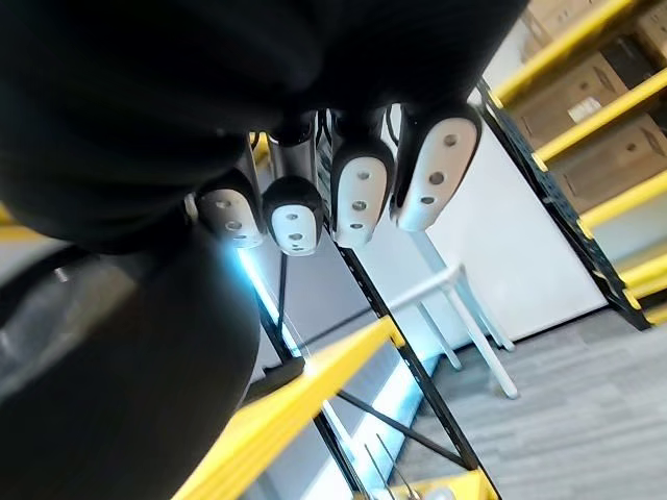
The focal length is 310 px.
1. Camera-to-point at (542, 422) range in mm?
1168
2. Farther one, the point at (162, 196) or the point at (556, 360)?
point at (556, 360)
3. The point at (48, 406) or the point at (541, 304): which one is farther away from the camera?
point at (541, 304)
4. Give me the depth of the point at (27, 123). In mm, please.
47
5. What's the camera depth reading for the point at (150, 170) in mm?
62
